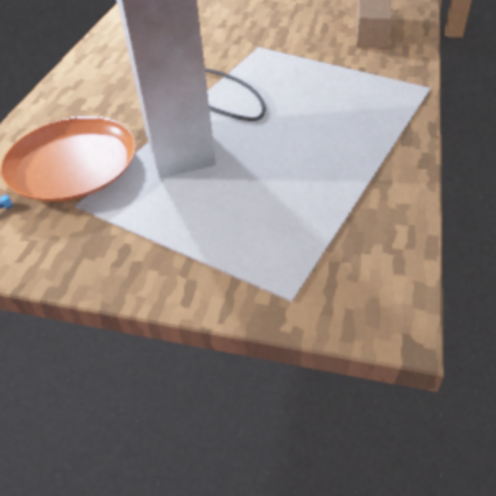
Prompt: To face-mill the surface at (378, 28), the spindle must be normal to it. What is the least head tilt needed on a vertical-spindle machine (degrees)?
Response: 90

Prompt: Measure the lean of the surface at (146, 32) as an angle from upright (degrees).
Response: 0

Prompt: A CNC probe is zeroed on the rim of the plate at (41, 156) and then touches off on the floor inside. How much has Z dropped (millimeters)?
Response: 14

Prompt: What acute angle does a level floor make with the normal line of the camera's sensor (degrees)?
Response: 47

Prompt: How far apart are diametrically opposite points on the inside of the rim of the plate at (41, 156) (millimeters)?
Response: 143

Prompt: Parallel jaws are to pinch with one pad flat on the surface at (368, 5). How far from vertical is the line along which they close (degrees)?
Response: 1

